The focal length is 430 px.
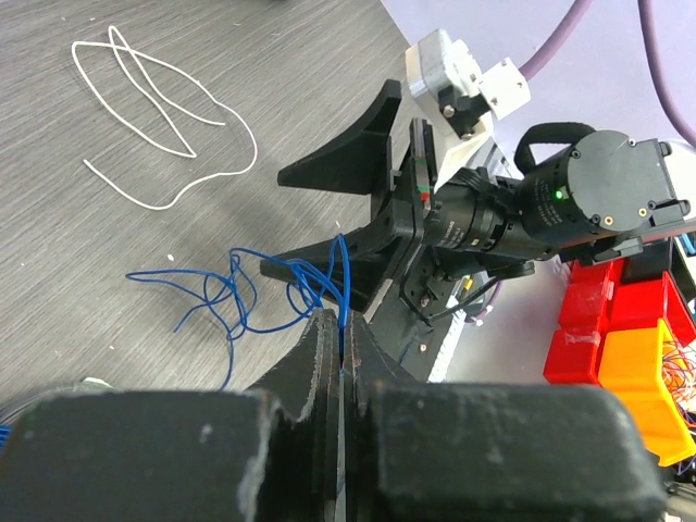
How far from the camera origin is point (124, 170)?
333 millimetres

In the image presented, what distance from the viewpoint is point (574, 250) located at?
308 millimetres

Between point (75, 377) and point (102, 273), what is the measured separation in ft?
0.241

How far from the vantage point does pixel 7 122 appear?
0.290 metres

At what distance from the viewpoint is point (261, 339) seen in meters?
0.376

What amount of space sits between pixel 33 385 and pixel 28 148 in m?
0.161

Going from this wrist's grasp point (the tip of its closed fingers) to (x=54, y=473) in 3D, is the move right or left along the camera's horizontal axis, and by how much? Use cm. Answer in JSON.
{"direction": "left", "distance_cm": 1.7}

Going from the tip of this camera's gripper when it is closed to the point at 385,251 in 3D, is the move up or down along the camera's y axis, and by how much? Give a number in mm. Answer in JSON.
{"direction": "up", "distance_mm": 25}

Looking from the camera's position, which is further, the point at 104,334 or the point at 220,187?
the point at 220,187

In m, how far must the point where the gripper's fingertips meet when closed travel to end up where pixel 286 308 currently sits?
0.258

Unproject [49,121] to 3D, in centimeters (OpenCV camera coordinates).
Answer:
(-21.8, -10.3, 30.7)

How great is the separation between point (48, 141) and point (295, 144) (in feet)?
0.734

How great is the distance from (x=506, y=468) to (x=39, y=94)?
0.389 m

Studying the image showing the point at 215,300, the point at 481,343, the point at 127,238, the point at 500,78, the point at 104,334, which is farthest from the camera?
the point at 481,343

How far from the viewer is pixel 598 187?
22.2 centimetres

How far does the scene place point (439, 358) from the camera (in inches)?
20.56

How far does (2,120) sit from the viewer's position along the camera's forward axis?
0.945 feet

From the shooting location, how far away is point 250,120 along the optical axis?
0.424 m

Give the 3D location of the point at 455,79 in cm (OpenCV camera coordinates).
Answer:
(5.2, -8.9, 20.7)

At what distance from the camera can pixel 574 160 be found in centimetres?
22.2

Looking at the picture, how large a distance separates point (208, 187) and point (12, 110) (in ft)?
0.469

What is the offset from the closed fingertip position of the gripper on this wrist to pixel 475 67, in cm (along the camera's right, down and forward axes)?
(6.8, -11.8, 6.7)

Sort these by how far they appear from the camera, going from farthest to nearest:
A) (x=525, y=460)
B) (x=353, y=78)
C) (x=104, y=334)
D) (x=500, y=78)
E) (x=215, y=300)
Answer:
(x=353, y=78) > (x=215, y=300) > (x=104, y=334) > (x=500, y=78) > (x=525, y=460)

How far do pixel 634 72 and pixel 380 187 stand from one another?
50.8cm

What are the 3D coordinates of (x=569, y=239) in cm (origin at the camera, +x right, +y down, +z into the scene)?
(13.0, -1.4, 25.0)

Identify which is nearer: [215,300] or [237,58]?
[215,300]

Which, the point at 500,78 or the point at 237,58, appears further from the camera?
the point at 237,58
